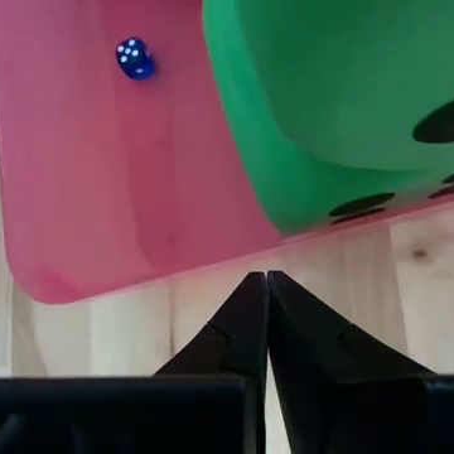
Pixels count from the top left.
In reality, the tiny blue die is 1.5cm wide.
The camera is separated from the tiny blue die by 18.9cm.
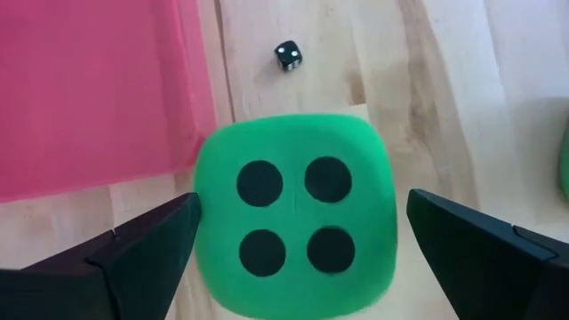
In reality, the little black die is 1.4cm wide.
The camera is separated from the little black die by 17.7cm.
